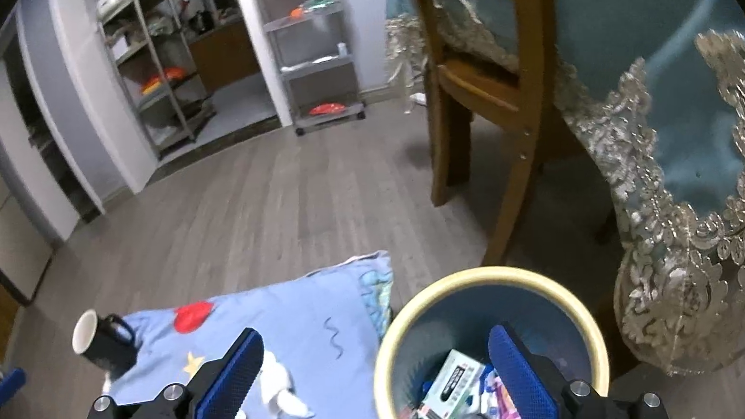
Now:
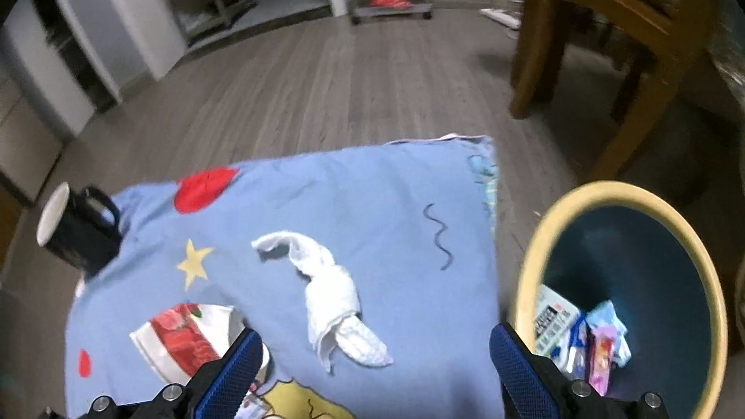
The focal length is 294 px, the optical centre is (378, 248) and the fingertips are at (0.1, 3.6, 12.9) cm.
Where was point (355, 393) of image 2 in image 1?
out of view
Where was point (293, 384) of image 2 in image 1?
out of view
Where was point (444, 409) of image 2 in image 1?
out of view
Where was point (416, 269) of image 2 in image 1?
[322, 360]
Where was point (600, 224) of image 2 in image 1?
[469, 300]
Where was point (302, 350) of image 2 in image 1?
[261, 411]
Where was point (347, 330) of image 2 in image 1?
[283, 397]
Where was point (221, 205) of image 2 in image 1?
[206, 328]
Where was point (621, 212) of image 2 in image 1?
[490, 289]
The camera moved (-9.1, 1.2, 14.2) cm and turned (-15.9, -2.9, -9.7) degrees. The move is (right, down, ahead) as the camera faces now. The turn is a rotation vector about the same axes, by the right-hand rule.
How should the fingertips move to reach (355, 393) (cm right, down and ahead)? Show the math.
Match in image 1: out of view, so can't triangulate
Depth ≈ 17.9 cm
Right of the camera ≈ -1.5 cm
Down from the camera ≈ 9.7 cm
From the fingertips = (right, down, depth) - fingertips = (-1.5, 9.7, 17.9) - (0.1, 3.6, 12.9) = (-1.6, 6.1, 5.0) cm
Between the fingers? no
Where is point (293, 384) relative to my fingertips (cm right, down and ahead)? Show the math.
Match in image 1: out of view, so can't triangulate
Depth ≈ 19.2 cm
Right of the camera ≈ -6.2 cm
Down from the camera ≈ 10.0 cm
From the fingertips = (right, down, depth) - fingertips = (-6.2, 10.0, 19.2) - (0.1, 3.6, 12.9) = (-6.3, 6.4, 6.3) cm
Between the fingers? no
